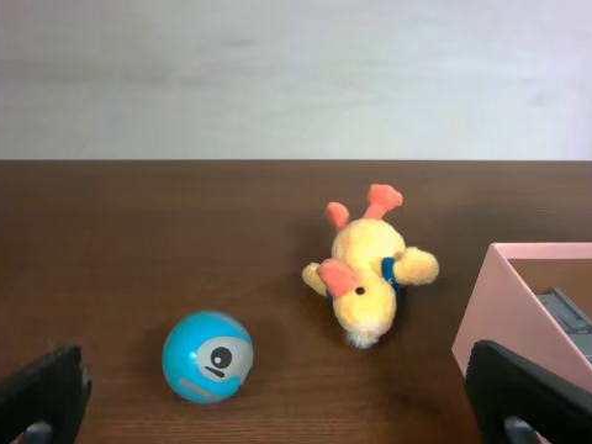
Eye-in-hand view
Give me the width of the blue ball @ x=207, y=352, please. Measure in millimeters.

55 mm

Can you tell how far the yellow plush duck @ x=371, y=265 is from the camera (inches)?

12.9 in

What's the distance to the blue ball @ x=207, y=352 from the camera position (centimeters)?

24.0 cm

